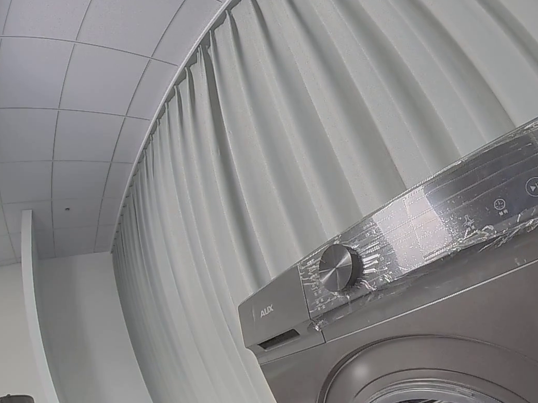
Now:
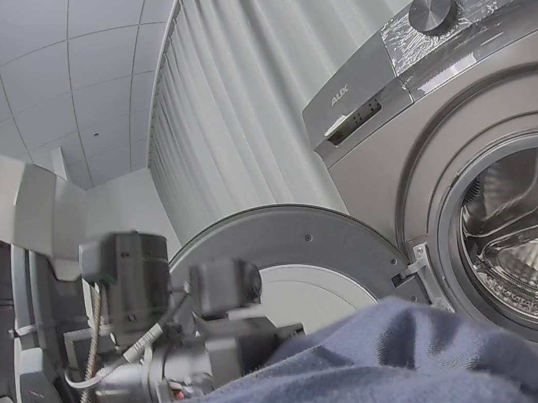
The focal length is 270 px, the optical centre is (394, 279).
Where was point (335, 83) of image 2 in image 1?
[263, 298]
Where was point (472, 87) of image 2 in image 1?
[372, 342]
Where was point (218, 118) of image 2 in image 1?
[181, 234]
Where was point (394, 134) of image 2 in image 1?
[312, 361]
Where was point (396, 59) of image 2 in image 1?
[310, 301]
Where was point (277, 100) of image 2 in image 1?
[235, 236]
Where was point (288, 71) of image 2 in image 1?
[247, 211]
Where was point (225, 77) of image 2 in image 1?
[192, 198]
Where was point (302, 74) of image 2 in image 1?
[259, 217]
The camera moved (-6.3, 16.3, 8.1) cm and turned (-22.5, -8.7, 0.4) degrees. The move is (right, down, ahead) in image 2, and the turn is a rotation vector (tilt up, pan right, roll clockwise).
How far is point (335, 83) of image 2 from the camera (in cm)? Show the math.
In image 1: (263, 298)
Lens distortion: too large to triangulate
Depth: about 35.6 cm
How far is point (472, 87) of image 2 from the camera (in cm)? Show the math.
In image 1: (372, 342)
Lens distortion: too large to triangulate
Depth: about 26.0 cm
